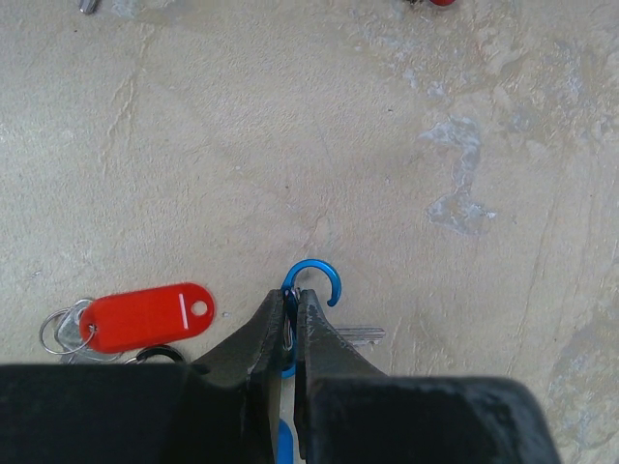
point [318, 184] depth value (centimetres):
16.5
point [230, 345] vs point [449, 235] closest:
point [230, 345]
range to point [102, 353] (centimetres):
14.1
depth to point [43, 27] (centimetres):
14.0
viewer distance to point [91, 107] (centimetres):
14.4
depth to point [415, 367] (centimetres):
17.6
